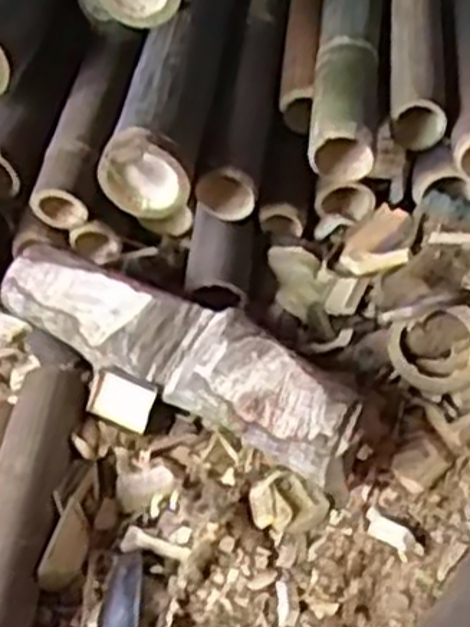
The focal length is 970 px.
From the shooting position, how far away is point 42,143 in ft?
2.94

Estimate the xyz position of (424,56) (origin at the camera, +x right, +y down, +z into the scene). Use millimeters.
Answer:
(159, -214, 819)

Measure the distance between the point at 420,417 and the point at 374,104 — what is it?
0.28m

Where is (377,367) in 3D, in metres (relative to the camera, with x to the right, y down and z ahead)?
(0.110, 0.042, 0.741)

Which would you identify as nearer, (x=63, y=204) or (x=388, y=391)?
(x=388, y=391)

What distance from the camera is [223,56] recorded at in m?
0.91

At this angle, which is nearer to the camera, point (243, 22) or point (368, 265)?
point (368, 265)

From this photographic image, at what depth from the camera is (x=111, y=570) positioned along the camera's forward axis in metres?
0.69

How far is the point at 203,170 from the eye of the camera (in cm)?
82.1

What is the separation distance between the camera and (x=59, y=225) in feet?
2.85

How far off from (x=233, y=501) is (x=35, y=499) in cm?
14.1

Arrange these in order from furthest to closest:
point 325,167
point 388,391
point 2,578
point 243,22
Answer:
1. point 243,22
2. point 325,167
3. point 388,391
4. point 2,578

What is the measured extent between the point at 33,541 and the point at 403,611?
258 mm

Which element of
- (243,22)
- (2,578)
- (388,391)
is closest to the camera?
(2,578)

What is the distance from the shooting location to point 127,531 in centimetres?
70.4

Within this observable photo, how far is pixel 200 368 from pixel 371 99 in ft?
0.93

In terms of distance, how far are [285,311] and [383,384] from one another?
4.70 inches

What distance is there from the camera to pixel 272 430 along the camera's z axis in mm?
673

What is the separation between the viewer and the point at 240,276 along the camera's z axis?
809 mm

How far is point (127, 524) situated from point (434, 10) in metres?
0.51

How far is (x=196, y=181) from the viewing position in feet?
2.71

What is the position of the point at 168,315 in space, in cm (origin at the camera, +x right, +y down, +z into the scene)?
(-5.0, 0.2, 75.1)
